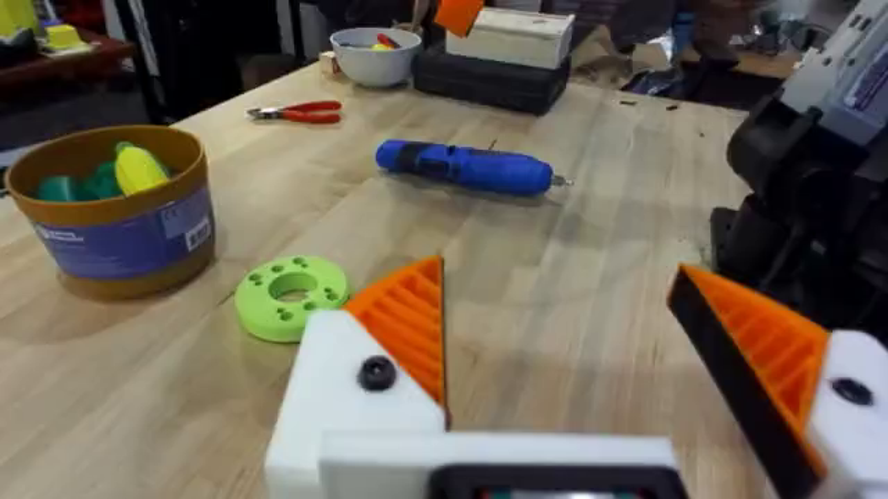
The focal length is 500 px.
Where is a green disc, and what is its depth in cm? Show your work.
Pixel: (297, 284)
Opposite edges: (247, 328), (328, 261)
Size in pixels = √((328 - 247)² + (328 - 261)²) = 105 px
Physical size ≈ 8.6 cm
Depth = focal length · physical size / size in pixels = 500 · 8.6 / 105 = 41.0 cm
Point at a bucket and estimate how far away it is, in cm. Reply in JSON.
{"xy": [131, 243], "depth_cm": 37.5}
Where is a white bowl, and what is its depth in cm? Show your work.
Pixel: (378, 68)
Opposite edges: (337, 57), (412, 57)
Size in pixels = 412 - 337 = 75 px
Physical size ≈ 12.1 cm
Depth = focal length · physical size / size in pixels = 500 · 12.1 / 75 = 80.7 cm
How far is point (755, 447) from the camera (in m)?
0.151
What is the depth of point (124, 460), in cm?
30.0
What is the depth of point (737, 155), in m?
0.406
